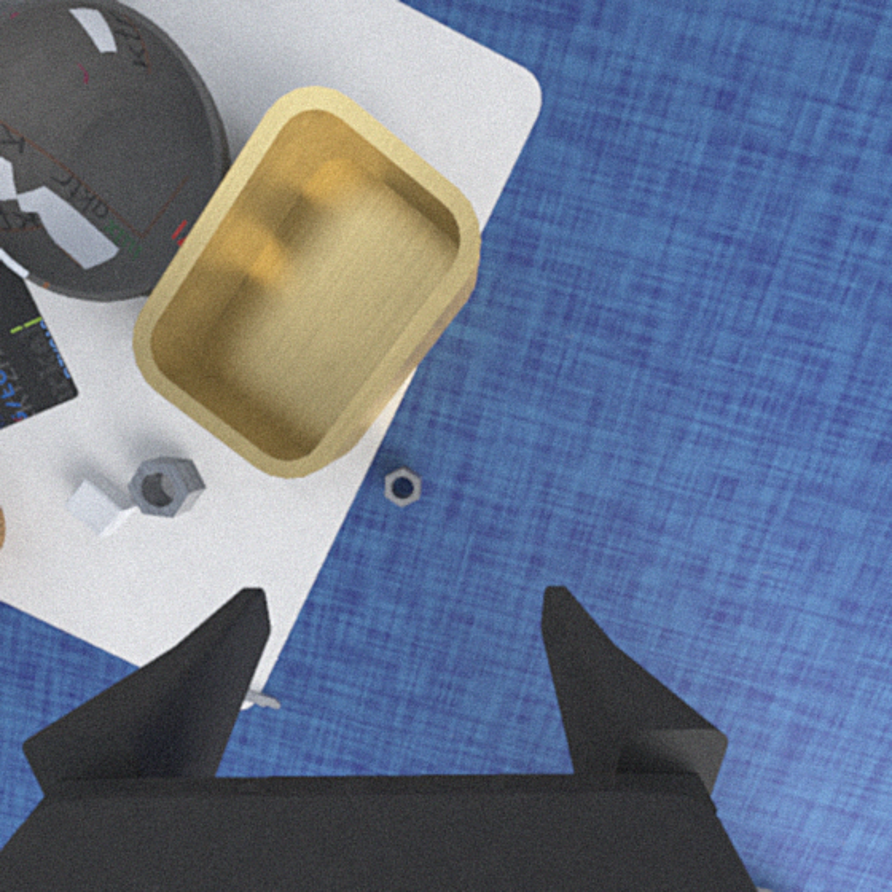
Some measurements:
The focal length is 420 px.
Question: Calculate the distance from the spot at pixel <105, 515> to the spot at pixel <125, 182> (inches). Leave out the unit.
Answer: 6.0

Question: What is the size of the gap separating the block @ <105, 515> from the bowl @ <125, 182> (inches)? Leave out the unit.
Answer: 3.3

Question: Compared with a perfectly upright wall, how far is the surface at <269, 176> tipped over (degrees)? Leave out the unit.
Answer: 0

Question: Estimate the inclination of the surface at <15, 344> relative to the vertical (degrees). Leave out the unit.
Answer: 90

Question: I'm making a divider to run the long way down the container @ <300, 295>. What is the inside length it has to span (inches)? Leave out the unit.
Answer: 4.5

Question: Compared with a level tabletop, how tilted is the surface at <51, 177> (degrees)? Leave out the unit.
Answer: 38

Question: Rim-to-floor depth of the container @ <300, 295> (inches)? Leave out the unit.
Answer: 1.3

